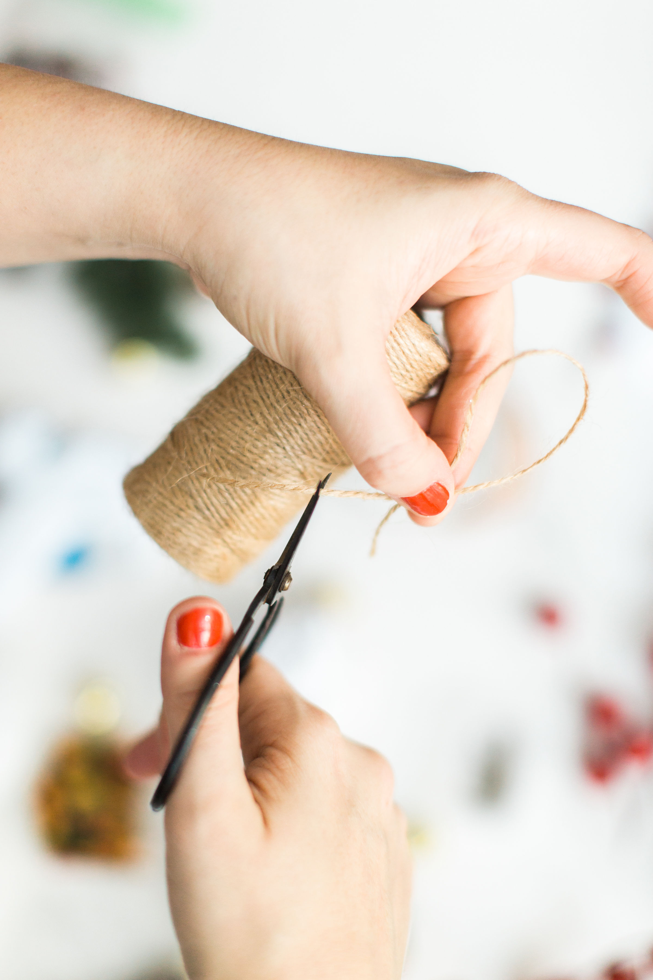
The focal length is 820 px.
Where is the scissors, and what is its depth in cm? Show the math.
Pixel: (235, 644)
Edge pixels: (153, 808), (329, 473)
Apparent size = sqrt((329 - 153)**2 + (808 - 473)**2) = 378 px
True size ~ 11.8 cm
Depth = focal length * true size / apparent size = 820 * 11.8 / 378 = 25.6 cm
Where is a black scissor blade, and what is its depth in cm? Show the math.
Pixel: (295, 541)
Edge pixels: (266, 601), (327, 473)
Apparent size = sqrt((327 - 266)**2 + (601 - 473)**2) = 142 px
True size ~ 4.7 cm
Depth = focal length * true size / apparent size = 820 * 4.7 / 142 = 27.1 cm
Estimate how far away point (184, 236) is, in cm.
30.2
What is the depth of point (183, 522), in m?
0.373
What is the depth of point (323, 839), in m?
0.279
